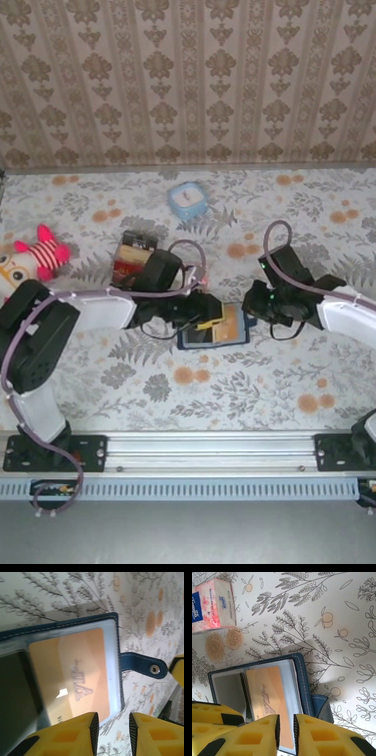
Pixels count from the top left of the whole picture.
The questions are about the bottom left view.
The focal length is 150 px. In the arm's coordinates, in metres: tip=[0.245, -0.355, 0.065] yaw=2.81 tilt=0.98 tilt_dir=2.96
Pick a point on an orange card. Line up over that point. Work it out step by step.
Orange card: at (73, 683)
Spot straight below the gripper: (76, 702)
Offset right in the picture ≈ 0.000 m
Offset up in the picture ≈ 0.017 m
Picture right, in the arm's axes = (cos(yaw), sin(yaw)) = (cos(2.81), sin(2.81)) = (-0.946, 0.326)
Picture up, in the arm's axes = (-sin(yaw), cos(yaw)) = (-0.326, -0.946)
Move = offset right × picture right + offset up × picture up = 0.000 × (-0.946, 0.326) + 0.017 × (-0.326, -0.946) = (-0.006, -0.016) m
Target = tip + move = (0.245, -0.355) + (-0.006, -0.016) = (0.239, -0.371) m
Length of the move = √((-0.006)² + (-0.016)²) = 0.017 m
Lined up to begin with (within 0.02 m)? 0.017 < 0.02, so yes
